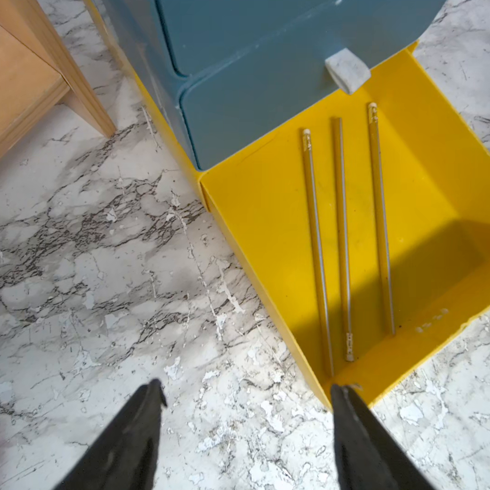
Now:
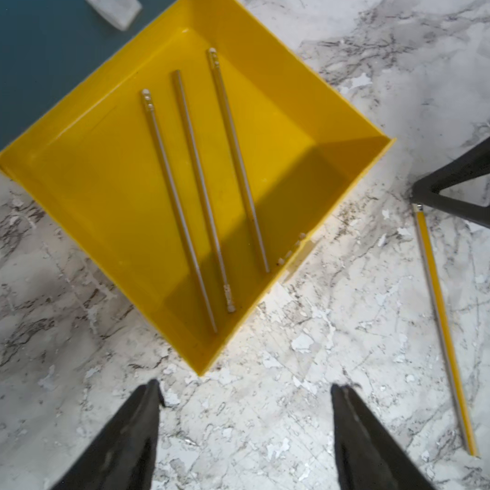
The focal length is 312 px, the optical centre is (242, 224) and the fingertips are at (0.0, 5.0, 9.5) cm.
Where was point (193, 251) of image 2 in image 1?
[324, 292]
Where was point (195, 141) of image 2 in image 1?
[343, 186]
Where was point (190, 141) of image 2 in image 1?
[338, 185]
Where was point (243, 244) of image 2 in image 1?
[372, 299]
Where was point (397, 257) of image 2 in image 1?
out of view
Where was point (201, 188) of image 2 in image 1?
[341, 233]
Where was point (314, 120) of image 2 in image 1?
[466, 195]
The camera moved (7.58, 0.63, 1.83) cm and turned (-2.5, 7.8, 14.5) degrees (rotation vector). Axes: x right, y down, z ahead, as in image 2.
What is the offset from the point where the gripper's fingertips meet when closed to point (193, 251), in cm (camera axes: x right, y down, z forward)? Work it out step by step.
In image 1: (324, 292)
Lens distortion: small
With the camera's turn undone = (324, 292) rotated by (2.5, -7.8, -14.5) degrees = (292, 260)
Disparity in x = 292 − 193 = 99 px
Pixels from centre = 292 − 242 = 50 px
Depth = (focal length × move right − pixels from centre × move ahead) / disparity = (312 × 7.58 − 50 × 1.83) / 99 = (2364.96 − 91.5) / 99 = 2273.46 / 99 = 23.0 cm
Right of the camera = (x − centre x) × depth / focal length = (193 − 242) × 23.0 / 312 = -3.6 cm
Down from the camera = (y − centre y) × depth / focal length = (251 − 224) × 23.0 / 312 = 2.0 cm
Offset = (right, down, depth) − fingertips = (-3.6, 2.0, 23.0) − (0.0, 5.0, 9.5) = (-3.6, -3.0, 13.5) cm
Would the fingertips close on that exact spot? no
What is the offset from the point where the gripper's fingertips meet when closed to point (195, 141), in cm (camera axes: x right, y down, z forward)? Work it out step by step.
In image 1: (343, 186)
Lens distortion: small
With the camera's turn undone = (343, 186) rotated by (2.5, -7.8, -14.5) degrees = (285, 155)
Disparity in x = 285 − 195 = 90 px
Pixels from centre = 285 − 242 = 43 px
Depth = (focal length × move right − pixels from centre × move ahead) / disparity = (312 × 7.58 − 43 × 1.83) / 90 = (2364.96 − 78.69) / 90 = 2286.27 / 90 = 25.4 cm
Right of the camera ≈ -3.9 cm
Down from the camera ≈ -6.3 cm
Offset = (right, down, depth) − fingertips = (-3.9, -6.3, 25.4) − (0.0, 5.0, 9.5) = (-3.9, -11.3, 15.9) cm
Would the fingertips close on that exact spot? no
